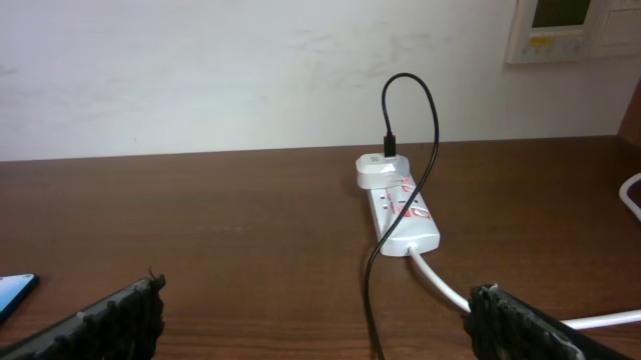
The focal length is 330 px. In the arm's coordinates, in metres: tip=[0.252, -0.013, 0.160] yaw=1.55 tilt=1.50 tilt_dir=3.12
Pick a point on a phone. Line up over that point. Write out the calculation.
Phone: pixel (18, 284)
Going straight down, the gripper lands: below the image
Gap right in the image ~ -0.322 m
Gap up in the image ~ 0.174 m
Image right, in the arm's axes = (cos(yaw), sin(yaw)) = (cos(1.55), sin(1.55)) = (0.021, 1.000)
Image up, in the arm's axes = (-sin(yaw), cos(yaw)) = (-1.000, 0.021)
Move = gap right * image right + gap up * image up = -0.322 * (0.021, 1.000) + 0.174 * (-1.000, 0.021) = (-0.181, -0.318) m
Target = tip + move = (0.252, -0.013) + (-0.181, -0.318) = (0.071, -0.331) m
Length of the move = sqrt((-0.181)**2 + (-0.318)**2) = 0.366 m
Already lined up (within 0.02 m)? 0.366 >= 0.02, so no
